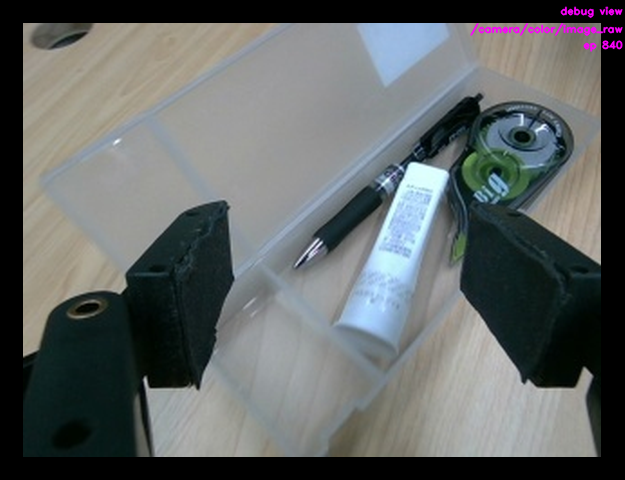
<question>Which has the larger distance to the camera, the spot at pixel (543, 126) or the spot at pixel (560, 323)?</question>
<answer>spot at pixel (543, 126)</answer>
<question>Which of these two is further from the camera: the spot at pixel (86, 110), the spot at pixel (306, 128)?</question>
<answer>spot at pixel (86, 110)</answer>
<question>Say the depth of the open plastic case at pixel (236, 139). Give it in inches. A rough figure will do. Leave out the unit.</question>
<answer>6</answer>
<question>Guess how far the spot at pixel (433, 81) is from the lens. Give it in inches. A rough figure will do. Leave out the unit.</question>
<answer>8</answer>
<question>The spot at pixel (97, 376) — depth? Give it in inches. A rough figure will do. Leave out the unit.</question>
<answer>2</answer>
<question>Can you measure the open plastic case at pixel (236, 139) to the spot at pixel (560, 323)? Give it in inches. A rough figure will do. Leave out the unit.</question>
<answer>5</answer>
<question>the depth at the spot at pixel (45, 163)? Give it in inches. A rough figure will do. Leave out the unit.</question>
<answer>9</answer>
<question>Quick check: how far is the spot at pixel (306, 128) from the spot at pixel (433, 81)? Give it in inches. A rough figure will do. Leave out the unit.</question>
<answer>3</answer>
